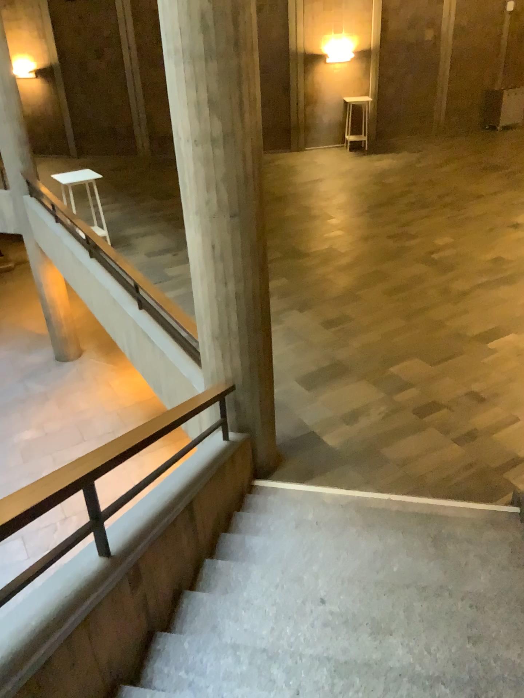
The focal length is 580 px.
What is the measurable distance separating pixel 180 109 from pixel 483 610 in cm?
304

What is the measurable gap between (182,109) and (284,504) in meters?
2.61

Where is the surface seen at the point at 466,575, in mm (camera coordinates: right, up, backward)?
(1073, -1220, -3045)

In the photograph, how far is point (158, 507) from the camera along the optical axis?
270 cm

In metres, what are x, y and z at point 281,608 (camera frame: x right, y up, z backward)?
(0.09, -1.23, -2.70)

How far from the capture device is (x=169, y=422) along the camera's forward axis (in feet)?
8.99

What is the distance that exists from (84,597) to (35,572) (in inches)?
7.1

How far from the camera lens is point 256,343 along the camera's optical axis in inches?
163

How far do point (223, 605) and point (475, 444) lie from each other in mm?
3028

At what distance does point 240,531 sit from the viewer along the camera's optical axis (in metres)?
3.54

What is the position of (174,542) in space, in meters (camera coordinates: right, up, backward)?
(-0.41, -0.95, -2.75)

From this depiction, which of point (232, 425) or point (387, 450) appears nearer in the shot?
point (232, 425)

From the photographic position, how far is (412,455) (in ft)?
16.0

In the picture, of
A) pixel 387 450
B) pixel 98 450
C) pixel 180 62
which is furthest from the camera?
pixel 387 450

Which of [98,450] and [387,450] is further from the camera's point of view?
[387,450]

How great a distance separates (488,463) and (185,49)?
147 inches

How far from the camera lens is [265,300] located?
13.4 feet

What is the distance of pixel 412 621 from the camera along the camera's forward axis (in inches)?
104

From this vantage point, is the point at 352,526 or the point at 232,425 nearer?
the point at 352,526

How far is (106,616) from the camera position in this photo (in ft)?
6.62

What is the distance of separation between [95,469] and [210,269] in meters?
1.97

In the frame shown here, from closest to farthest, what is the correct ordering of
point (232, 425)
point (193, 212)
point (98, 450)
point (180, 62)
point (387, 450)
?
point (98, 450)
point (180, 62)
point (193, 212)
point (232, 425)
point (387, 450)

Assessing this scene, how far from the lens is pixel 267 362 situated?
4.28m
